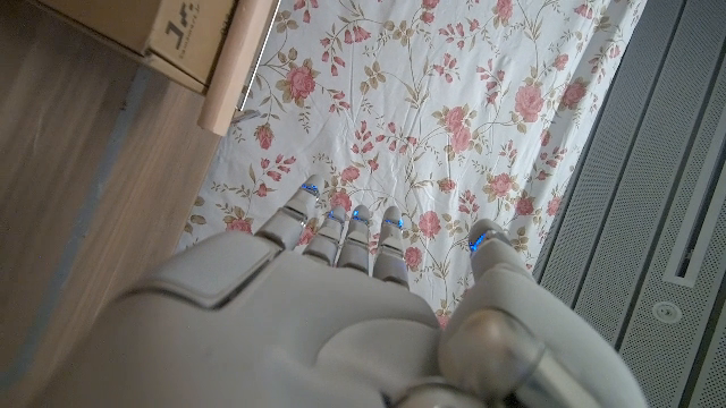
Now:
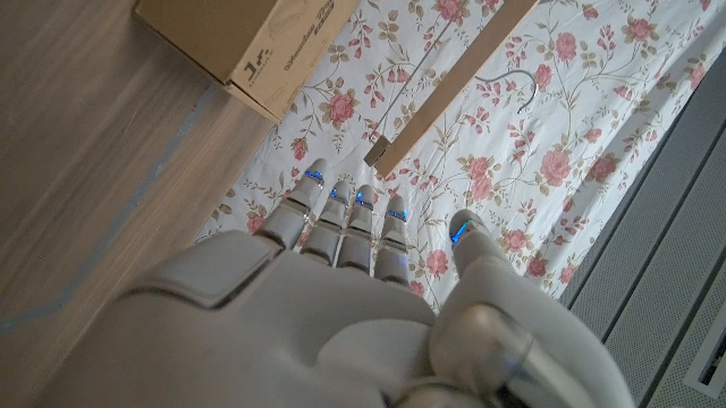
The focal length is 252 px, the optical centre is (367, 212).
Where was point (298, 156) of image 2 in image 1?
[265, 145]
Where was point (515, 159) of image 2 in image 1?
[489, 102]
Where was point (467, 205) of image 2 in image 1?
[450, 160]
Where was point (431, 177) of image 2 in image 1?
[409, 138]
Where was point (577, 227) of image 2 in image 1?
[557, 158]
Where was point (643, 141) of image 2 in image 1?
[608, 58]
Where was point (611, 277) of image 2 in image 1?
[589, 200]
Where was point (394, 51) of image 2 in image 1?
[345, 7]
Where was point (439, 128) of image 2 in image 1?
[408, 85]
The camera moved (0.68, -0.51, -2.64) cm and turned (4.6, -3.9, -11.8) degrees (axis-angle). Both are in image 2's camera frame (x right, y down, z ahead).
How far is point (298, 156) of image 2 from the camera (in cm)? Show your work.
In image 1: (265, 145)
Lens distortion: small
With the camera's turn undone = (265, 145) rotated by (-4.6, 3.9, 11.8) degrees = (299, 151)
Parallax in y = 151 − 156 = -5 px, too small to triangulate
Depth by eye ≈ 56.7 cm
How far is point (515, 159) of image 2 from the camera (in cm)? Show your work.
In image 1: (489, 102)
Lens distortion: small, but non-square pixels can throw off triangulation
Depth by eye ≈ 65.0 cm
